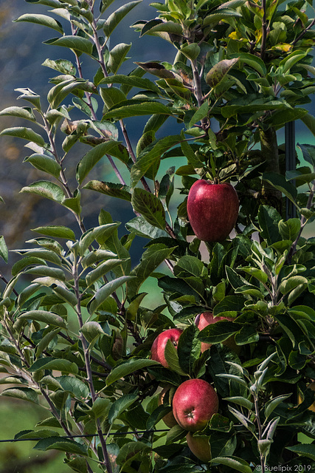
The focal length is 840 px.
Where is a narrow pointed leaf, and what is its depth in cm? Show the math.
Pixel: (128, 369)
Opposite edges: (106, 378), (157, 361)
Size in pixels = √((157 − 106)² + (378 − 361)²) = 54 px
Actual size ≈ 6.8 cm
Distance = focal length × actual size ÷ size in pixels = 840 × 6.8 ÷ 54 = 105.8 cm
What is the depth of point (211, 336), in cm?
112.0
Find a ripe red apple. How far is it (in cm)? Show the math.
Pixel: (212, 210)
Opposite edges: (209, 181), (215, 241)
Size in pixels = √((215 − 209)² + (241 − 181)²) = 60 px
Actual size ≈ 8.4 cm
Distance = focal length × actual size ÷ size in pixels = 840 × 8.4 ÷ 60 = 117.6 cm
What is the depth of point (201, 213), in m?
1.170
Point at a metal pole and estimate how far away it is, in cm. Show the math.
Pixel: (290, 162)
Opposite edges: (290, 121), (290, 218)
Size in pixels = 218 − 121 = 97 px
Actual size ≈ 14.4 cm
Distance = focal length × actual size ÷ size in pixels = 840 × 14.4 ÷ 97 = 124.7 cm
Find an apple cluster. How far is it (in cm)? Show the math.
Pixel: (189, 392)
Opposite edges: (195, 318), (197, 457)
Size in pixels = √((197 − 195)² + (457 − 318)²) = 139 px
Actual size ≈ 18.4 cm
Distance = focal length × actual size ÷ size in pixels = 840 × 18.4 ÷ 139 = 111.2 cm
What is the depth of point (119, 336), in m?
1.239
